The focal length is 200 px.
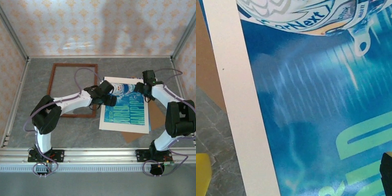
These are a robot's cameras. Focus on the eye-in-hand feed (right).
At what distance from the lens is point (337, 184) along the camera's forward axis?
167 millimetres

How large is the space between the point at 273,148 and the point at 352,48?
108 millimetres

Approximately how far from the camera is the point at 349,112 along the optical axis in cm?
17.1

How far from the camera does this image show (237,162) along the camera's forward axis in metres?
0.154

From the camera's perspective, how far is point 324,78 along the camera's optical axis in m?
0.168

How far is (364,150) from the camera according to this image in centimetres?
17.3

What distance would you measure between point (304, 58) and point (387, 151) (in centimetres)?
11.0

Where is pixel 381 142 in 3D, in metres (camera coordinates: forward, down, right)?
(0.176, 0.039, 0.077)

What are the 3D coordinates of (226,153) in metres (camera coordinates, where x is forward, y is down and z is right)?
(0.153, 0.043, -0.052)

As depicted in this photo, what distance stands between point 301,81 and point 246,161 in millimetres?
77

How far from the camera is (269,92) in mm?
159

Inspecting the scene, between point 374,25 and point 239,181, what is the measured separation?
176 millimetres

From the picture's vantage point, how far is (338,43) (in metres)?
0.171

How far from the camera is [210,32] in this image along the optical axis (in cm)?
15.1

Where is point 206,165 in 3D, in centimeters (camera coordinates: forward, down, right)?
(9.3, 3.1, -4.1)

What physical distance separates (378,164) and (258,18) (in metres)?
0.162

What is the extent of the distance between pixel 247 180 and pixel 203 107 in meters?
0.065

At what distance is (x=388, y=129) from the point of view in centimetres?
17.7
